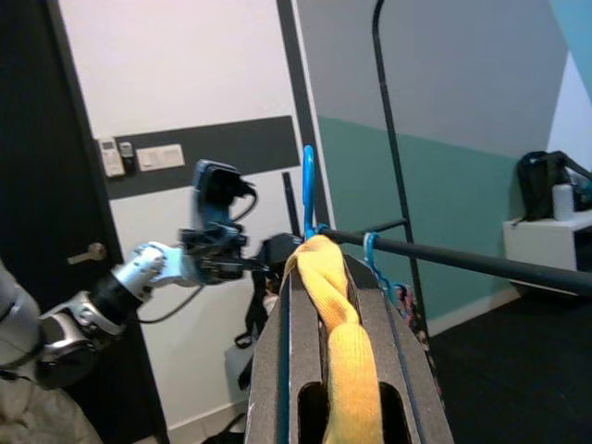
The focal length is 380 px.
Taking depth into account, point (114,190) and point (352,282) are 1.3m apart.
The camera sees point (166,172) at a depth of 1.3m.
In the real scene, point (311,313) and point (169,151) are separated by 1.3m, point to point.
